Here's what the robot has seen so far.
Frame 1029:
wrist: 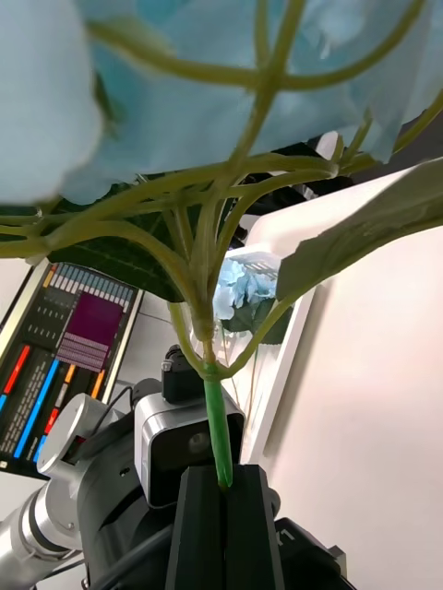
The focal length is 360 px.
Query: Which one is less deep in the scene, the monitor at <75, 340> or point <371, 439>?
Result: point <371, 439>
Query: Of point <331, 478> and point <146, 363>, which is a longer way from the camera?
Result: point <146, 363>
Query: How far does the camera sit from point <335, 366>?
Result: approximately 0.522 meters
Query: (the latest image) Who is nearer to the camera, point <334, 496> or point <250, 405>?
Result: point <334, 496>
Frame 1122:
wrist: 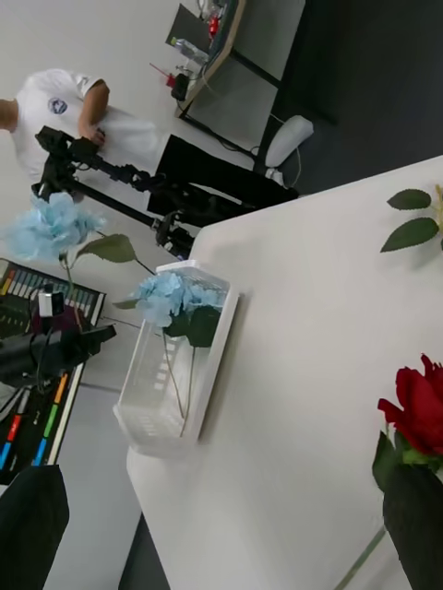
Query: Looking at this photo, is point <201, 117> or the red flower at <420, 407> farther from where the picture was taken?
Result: point <201, 117>
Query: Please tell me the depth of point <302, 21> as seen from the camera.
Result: approximately 2.727 meters
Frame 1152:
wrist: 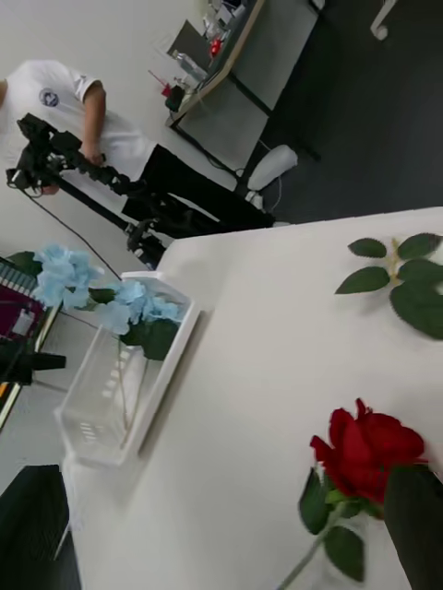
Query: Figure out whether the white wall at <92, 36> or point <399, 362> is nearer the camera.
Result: point <399, 362>
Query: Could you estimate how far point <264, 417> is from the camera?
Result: approximately 0.467 meters
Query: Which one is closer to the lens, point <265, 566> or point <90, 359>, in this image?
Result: point <265, 566>
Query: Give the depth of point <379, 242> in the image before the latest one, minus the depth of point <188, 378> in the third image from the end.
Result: 0.300 meters
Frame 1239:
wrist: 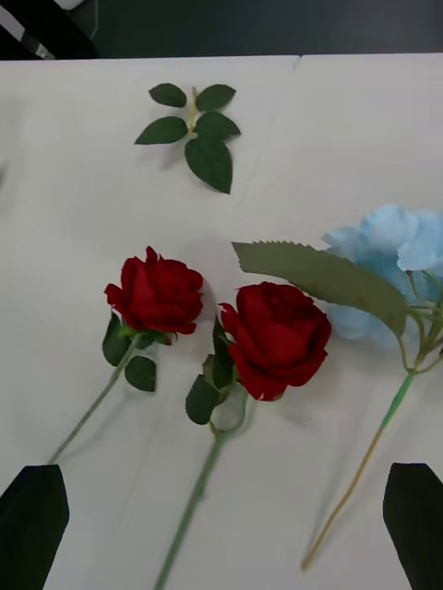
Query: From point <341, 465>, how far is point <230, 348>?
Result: approximately 0.124 meters
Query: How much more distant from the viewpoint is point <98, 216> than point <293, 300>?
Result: approximately 0.188 meters
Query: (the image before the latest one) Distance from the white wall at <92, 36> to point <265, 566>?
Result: approximately 2.575 meters
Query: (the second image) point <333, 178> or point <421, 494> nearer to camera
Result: point <421, 494>
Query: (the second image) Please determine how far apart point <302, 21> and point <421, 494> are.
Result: approximately 3.453 meters
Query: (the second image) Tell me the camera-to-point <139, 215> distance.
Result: approximately 1.214 meters
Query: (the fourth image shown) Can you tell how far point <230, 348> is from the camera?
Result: approximately 0.273 meters
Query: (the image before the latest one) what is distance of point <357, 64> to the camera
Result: approximately 2.115 meters
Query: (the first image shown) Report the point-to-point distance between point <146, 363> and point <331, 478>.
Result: approximately 1.909 meters
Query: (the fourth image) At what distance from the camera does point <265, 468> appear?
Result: approximately 0.304 meters
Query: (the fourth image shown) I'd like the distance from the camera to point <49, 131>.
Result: approximately 0.545 meters
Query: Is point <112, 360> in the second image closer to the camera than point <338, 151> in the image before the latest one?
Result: no
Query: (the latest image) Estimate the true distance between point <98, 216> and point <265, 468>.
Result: approximately 0.348 meters
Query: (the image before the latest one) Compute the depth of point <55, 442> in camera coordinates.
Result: approximately 2.296 meters
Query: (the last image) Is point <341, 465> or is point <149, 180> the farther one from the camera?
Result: point <149, 180>
